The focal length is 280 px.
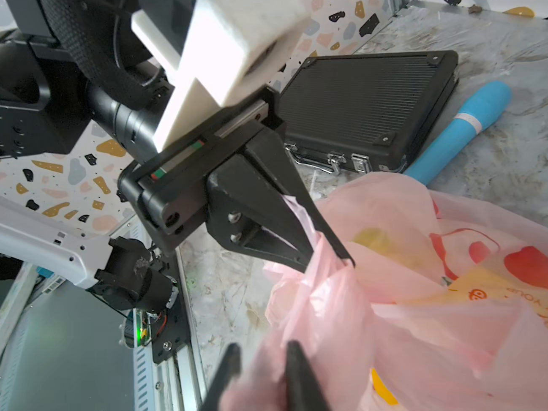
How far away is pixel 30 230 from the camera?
34.7 centimetres

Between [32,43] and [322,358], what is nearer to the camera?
[322,358]

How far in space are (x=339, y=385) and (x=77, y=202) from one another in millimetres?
777

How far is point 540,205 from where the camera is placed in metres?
0.328

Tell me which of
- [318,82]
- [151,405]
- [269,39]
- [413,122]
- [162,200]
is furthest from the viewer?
[318,82]

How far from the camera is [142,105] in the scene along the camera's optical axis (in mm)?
165

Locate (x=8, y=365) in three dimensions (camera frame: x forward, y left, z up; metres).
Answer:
(0.653, 0.622, -0.348)

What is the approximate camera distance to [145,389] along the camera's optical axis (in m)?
0.444

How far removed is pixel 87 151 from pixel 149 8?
0.656 meters

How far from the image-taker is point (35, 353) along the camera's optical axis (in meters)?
0.630

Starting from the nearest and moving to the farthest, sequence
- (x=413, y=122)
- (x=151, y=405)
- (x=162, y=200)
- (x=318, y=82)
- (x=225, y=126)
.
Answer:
1. (x=162, y=200)
2. (x=225, y=126)
3. (x=413, y=122)
4. (x=151, y=405)
5. (x=318, y=82)

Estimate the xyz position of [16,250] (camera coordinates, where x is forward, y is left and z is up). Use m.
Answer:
(0.342, 0.320, -0.052)

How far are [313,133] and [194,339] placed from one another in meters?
0.366

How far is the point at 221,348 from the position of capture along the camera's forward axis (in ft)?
1.380

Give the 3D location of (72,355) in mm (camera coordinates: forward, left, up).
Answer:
(566, 406, -280)

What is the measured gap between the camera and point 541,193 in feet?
1.096

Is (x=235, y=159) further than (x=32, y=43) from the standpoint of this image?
No

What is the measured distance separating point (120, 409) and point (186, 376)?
5.18 inches

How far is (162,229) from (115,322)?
537 mm

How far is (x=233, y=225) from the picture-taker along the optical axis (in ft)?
0.511

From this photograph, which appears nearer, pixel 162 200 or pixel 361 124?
pixel 162 200

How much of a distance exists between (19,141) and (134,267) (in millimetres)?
282

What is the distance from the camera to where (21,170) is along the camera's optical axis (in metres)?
0.592
